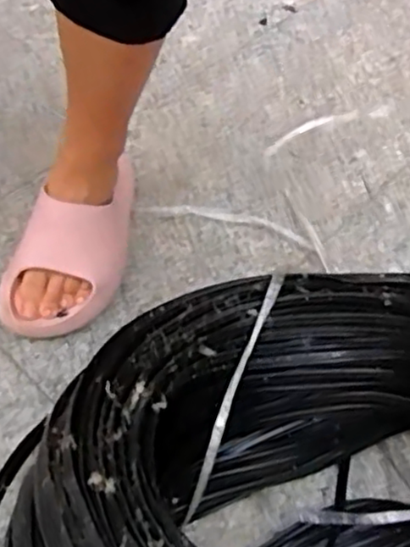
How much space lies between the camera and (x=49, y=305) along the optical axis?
26.11 inches

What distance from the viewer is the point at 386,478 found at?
612 mm

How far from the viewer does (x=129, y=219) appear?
2.461 ft

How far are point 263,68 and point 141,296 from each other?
403 mm

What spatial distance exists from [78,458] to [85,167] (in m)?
0.303

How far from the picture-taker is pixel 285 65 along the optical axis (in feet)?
3.021

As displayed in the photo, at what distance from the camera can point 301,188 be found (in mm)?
796

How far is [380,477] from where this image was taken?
0.612 meters

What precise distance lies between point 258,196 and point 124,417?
380mm

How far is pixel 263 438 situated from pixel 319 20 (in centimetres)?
66.9

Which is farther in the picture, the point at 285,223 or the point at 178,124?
the point at 178,124

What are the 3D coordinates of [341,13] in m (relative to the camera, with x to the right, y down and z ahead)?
(0.209, -0.396, 0.994)

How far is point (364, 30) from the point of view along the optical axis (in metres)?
0.973

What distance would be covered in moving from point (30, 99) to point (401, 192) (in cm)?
48.1

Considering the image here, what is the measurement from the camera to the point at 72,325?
67.8 centimetres

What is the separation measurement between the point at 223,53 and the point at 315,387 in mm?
542

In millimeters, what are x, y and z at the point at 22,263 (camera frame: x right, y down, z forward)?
(-178, -11, 668)

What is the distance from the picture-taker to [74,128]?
0.639 meters

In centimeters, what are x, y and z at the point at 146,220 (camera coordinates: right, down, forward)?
(-6.4, -6.1, 75.8)

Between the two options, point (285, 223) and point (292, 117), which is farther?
point (292, 117)
